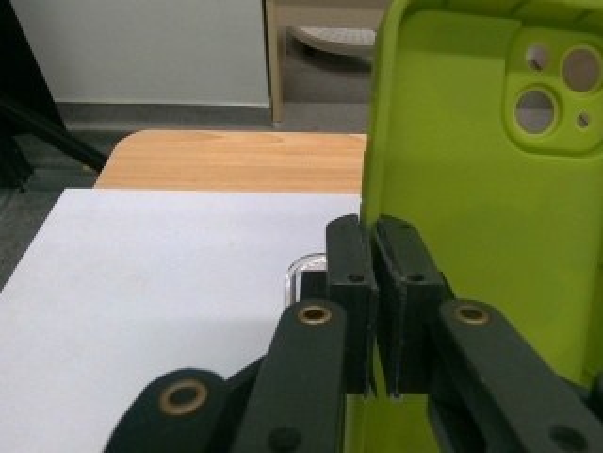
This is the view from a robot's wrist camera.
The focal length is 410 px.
which one closer to camera, point 283,57 or the green phone case near 509,189?
the green phone case near 509,189
I want to know how far point 494,112 is from the camera. [cm] A rough figure will do.
12 cm
distance the green phone case near 509,189 and point 242,170
[cm] A rough figure will do.
22 cm
please estimate depth for point 519,187
[cm] A rough figure will do.
12 cm
Say the depth of point 242,170. [cm] A rough figure will do.
31 cm
Q: distance between point 102,146 and point 228,148 in cm? A rough figure will do.
116 cm
Point 330,55 or point 228,148: which one is nearer the camera?
point 228,148
Tell me the distance from the viewpoint to point 102,146. [cm] A rough figure will do.
132 cm
